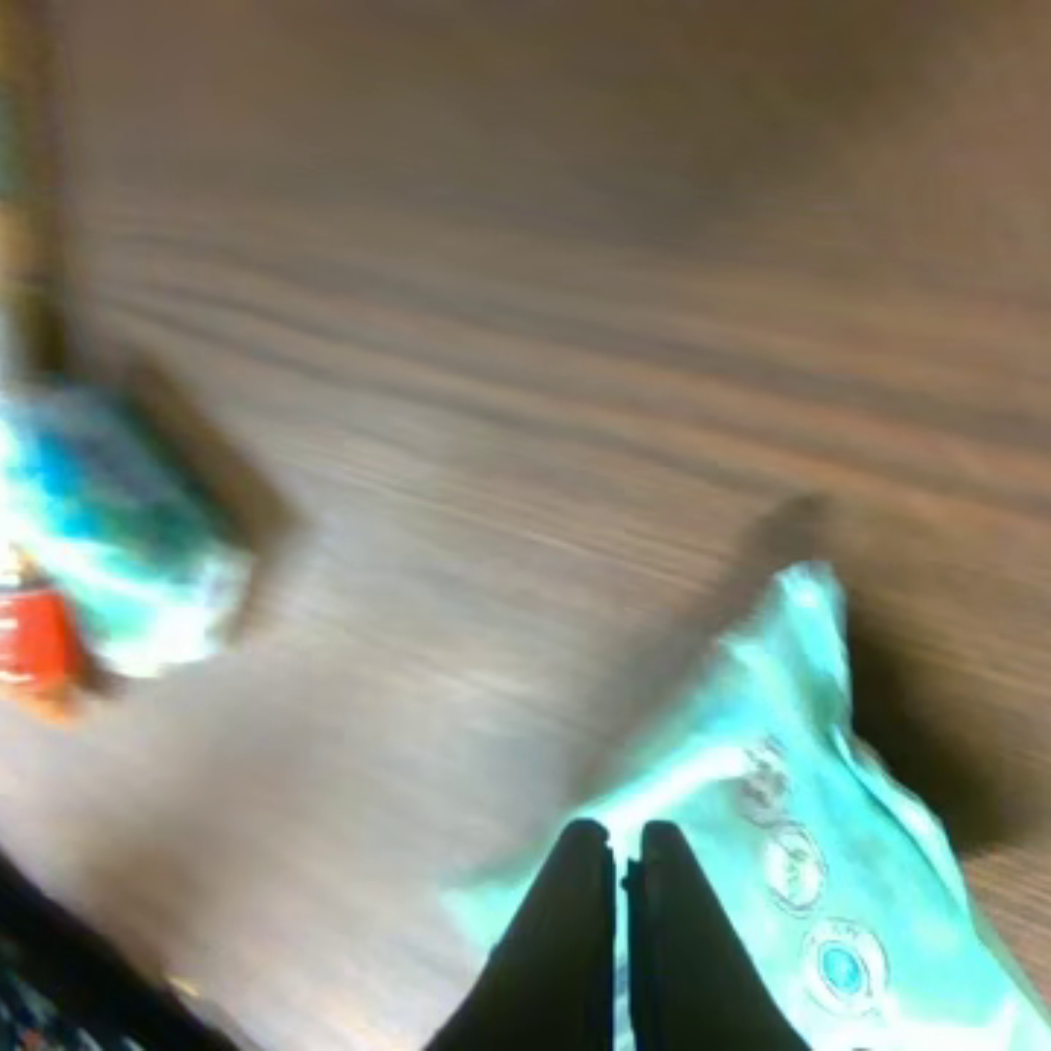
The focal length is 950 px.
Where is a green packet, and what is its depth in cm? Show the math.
Pixel: (115, 524)
Opposite edges: (33, 397), (203, 656)
Apparent span = sqrt((203 - 33)^2 + (656 - 397)^2) = 310 px
Actual span ≈ 8.7 cm
Depth = focal length * actual span / apparent span = 950 * 8.7 / 310 = 26.7 cm
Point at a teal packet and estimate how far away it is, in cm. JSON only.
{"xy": [888, 967], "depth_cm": 14.0}
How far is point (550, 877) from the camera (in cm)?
7.9
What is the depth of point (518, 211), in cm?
17.6
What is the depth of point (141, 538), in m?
0.25
